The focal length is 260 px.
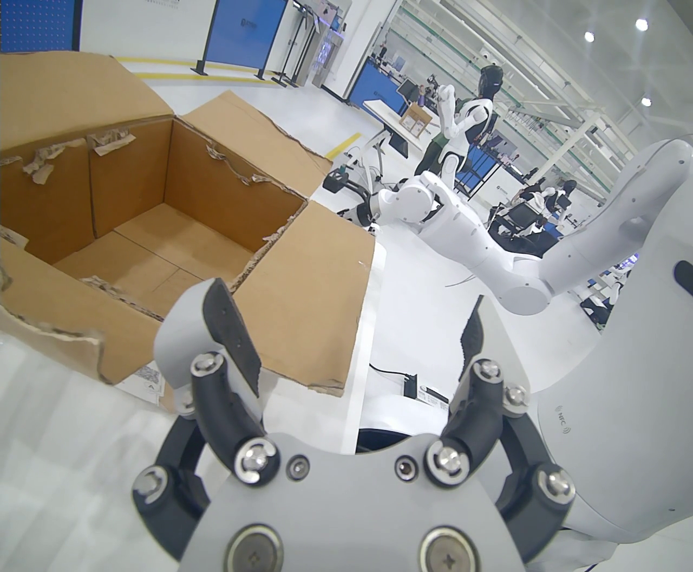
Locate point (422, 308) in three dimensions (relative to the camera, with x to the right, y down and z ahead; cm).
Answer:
(54.0, 17.6, 202.2)

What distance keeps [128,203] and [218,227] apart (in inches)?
5.39

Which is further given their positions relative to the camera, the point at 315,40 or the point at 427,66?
the point at 427,66

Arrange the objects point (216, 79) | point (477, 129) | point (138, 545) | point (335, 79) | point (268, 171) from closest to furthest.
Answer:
point (138, 545)
point (268, 171)
point (477, 129)
point (216, 79)
point (335, 79)

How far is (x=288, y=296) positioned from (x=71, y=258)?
31.9 cm

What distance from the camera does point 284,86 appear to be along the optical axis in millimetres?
4188

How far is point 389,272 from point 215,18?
10.221ft

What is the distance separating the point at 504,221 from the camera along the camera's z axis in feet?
11.723

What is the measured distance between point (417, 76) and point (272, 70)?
146.96 inches

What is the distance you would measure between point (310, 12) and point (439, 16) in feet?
11.008

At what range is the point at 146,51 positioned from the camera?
2013 millimetres

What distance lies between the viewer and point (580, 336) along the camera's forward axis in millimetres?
3565

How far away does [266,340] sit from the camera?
20.6 cm

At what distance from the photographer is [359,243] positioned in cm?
37.7

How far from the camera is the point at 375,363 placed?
1475 mm

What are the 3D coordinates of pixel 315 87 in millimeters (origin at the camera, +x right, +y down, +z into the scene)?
(-831, -4335, 5481)

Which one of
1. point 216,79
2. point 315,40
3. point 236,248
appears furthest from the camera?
point 315,40

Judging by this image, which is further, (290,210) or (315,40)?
(315,40)

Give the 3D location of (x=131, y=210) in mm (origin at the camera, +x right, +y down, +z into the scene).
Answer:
(-350, -118, 389)

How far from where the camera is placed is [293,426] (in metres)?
0.341

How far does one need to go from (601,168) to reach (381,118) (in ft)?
21.038

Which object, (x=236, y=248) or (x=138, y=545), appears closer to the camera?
(x=138, y=545)

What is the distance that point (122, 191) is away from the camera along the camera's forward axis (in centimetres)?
35.0
